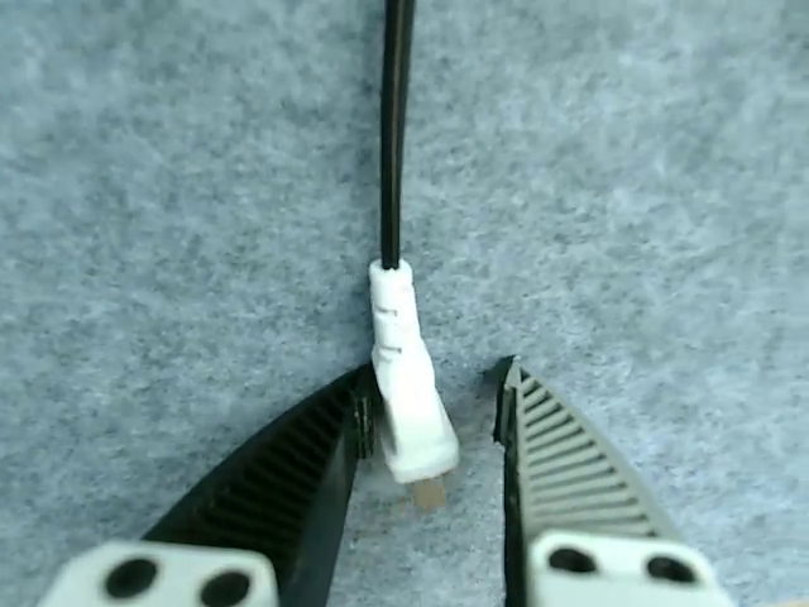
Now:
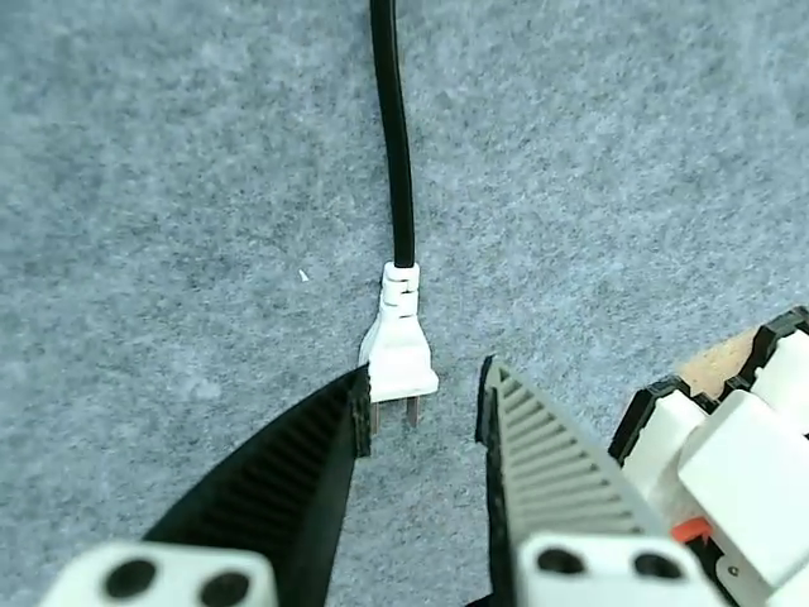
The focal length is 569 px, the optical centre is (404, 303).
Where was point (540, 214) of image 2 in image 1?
[762, 440]
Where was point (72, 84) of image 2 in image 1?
[485, 174]
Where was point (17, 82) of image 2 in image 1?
[440, 151]
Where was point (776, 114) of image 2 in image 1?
out of view
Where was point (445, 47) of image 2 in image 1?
[799, 275]
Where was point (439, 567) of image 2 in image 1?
out of view
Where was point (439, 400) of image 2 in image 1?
hidden
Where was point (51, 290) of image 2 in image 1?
[318, 342]
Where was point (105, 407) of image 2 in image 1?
hidden
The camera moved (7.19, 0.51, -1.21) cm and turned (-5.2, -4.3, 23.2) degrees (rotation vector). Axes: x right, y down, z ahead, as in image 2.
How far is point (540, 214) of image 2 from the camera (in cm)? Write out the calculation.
Same point in image 1: (762, 440)
Lens distortion: small
Corrected for the turn = (762, 440) rotated by (5.2, 4.3, -23.2) degrees = (838, 227)
Parallax in x = 838 - 540 = 298 px
Pixels from centre = 838 - 404 = 434 px
Depth = (focal length * move right - pixels from centre * move ahead) / parallax = (569 * 7.19 - 434 * (-1.21)) / 298 = (4091.11 - (-525.14)) / 298 = 4616.25 / 298 = 15.5 cm
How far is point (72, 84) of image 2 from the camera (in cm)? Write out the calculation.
Same point in image 1: (485, 174)
Lens distortion: small
Corrected for the turn = (485, 174) rotated by (5.2, 4.3, -23.2) degrees = (460, 87)
Parallax in x = 460 - 72 = 388 px
Pixels from centre = 460 - 404 = 56 px
Depth = (focal length * move right - pixels from centre * move ahead) / parallax = (569 * 7.19 - 56 * (-1.21)) / 388 = (4091.11 - (-67.76)) / 388 = 4158.87 / 388 = 10.7 cm
